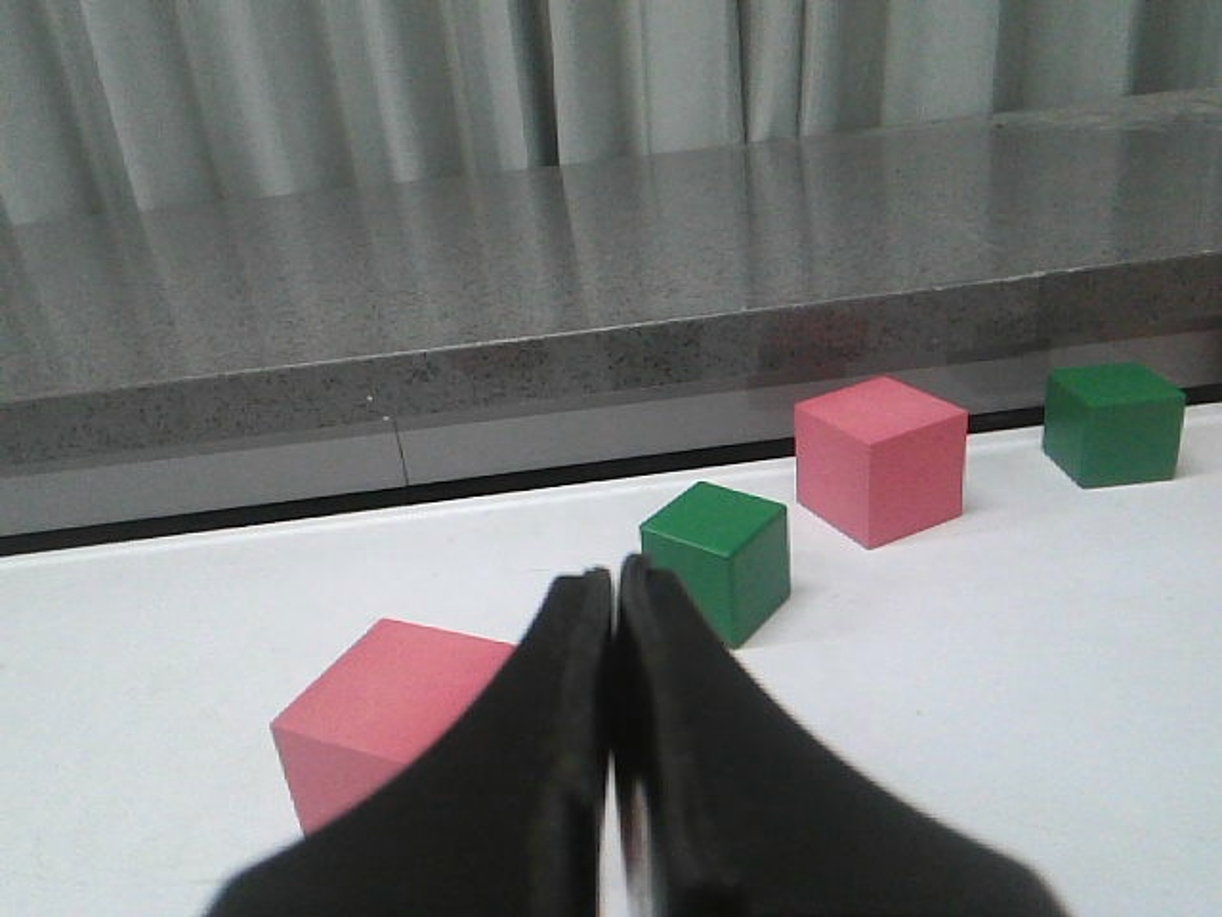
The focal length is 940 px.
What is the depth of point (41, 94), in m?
1.023
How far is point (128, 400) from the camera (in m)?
0.522
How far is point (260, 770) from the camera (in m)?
0.379
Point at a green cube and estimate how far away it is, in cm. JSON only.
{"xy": [720, 554], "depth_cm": 39.3}
